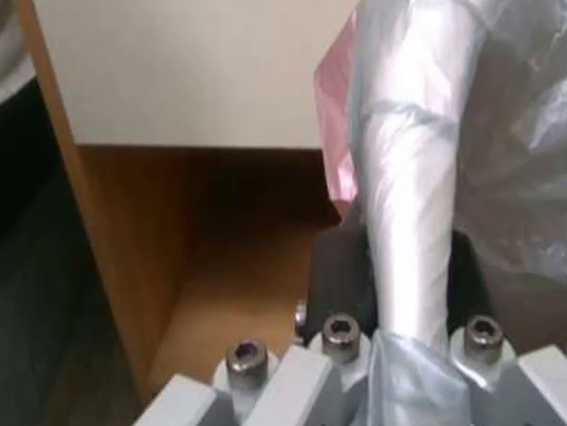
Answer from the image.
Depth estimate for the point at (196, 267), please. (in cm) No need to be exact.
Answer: around 61 centimetres
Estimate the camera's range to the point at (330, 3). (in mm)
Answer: around 265 millimetres
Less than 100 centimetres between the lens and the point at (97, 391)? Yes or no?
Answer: yes
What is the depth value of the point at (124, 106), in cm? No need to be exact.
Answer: around 32 centimetres
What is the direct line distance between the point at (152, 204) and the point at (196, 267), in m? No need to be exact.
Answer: around 0.12 metres
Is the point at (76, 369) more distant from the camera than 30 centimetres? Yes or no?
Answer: yes
